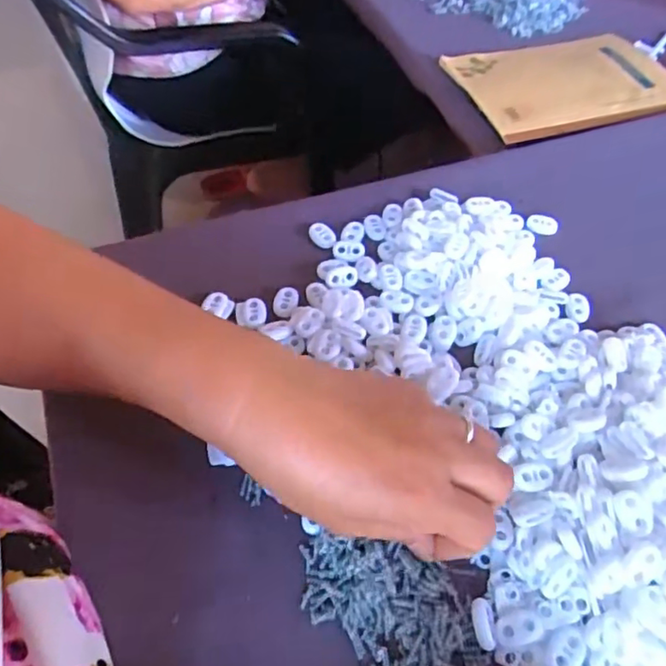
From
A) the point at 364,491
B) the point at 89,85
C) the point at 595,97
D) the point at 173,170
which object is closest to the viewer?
the point at 364,491

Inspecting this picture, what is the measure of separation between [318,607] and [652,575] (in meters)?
0.16

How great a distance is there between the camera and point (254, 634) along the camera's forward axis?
282 mm

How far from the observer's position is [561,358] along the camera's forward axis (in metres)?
0.35

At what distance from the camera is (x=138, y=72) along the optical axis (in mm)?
750

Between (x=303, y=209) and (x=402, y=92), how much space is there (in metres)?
0.41

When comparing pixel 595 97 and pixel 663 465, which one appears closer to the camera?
pixel 663 465

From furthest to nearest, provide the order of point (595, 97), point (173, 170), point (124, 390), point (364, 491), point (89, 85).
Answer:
point (173, 170)
point (89, 85)
point (595, 97)
point (124, 390)
point (364, 491)

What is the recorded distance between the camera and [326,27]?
720mm

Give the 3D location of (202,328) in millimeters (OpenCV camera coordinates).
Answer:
(-63, -2, 281)

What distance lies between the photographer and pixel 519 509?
30.1cm

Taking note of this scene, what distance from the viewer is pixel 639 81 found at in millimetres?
560

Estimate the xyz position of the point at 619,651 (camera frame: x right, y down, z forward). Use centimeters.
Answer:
(12.9, 14.3, 26.1)

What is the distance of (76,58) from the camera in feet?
2.27

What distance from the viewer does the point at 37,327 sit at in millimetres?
266

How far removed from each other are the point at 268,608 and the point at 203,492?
0.07 meters

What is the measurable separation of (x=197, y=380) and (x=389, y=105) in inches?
24.60

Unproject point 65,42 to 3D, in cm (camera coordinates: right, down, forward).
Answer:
(-30.8, -33.5, 66.9)

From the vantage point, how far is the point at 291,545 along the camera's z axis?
1.001ft

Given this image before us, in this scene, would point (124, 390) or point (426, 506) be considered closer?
point (426, 506)

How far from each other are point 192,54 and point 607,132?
493mm

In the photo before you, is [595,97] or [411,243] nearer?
[411,243]

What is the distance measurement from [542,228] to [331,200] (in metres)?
0.17
